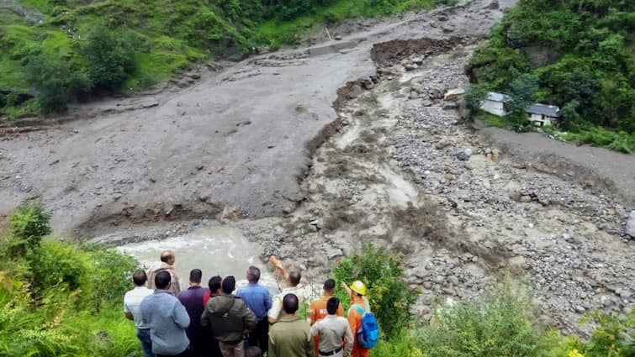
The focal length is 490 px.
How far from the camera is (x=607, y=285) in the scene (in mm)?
17344

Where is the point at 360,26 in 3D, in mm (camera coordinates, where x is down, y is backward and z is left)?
(-16756, -54375, -4721)

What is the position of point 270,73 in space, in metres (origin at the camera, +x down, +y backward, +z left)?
(-8.59, -40.38, 3.85)

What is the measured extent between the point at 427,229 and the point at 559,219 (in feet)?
18.1

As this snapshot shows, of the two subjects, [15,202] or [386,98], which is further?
[386,98]

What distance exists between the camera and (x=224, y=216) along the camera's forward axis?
2344 cm

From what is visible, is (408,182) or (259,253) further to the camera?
(408,182)

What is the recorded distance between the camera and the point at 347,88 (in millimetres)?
36312

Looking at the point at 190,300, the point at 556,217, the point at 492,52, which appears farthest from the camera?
the point at 492,52

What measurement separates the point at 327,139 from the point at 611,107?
1597cm

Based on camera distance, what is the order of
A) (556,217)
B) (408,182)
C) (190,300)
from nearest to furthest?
1. (190,300)
2. (556,217)
3. (408,182)

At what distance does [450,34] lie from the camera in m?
47.5

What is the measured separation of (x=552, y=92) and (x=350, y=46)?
871 inches

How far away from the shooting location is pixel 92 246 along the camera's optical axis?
64.6 feet

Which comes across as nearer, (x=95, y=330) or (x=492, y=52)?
(x=95, y=330)

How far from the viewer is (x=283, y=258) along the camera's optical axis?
20688 mm

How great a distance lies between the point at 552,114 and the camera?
27688mm

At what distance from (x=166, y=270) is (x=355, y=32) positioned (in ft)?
158

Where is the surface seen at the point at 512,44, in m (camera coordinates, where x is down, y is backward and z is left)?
(-9.13, -33.53, -13.24)

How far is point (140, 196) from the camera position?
24.8 metres

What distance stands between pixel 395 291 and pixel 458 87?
26014 millimetres

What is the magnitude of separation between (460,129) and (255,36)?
2833 centimetres

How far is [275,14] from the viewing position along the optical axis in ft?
178
